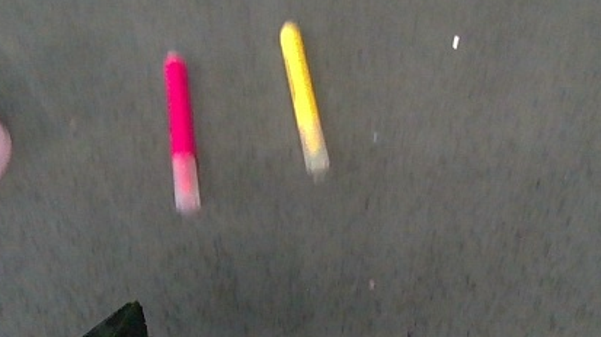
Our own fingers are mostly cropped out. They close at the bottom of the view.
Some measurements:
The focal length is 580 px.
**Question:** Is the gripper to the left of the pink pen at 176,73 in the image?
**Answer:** no

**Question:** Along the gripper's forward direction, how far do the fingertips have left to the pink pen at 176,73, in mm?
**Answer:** Roughly 333 mm.

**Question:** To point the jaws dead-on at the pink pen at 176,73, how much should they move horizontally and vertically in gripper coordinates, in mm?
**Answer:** 120 mm to the left, 66 mm down.

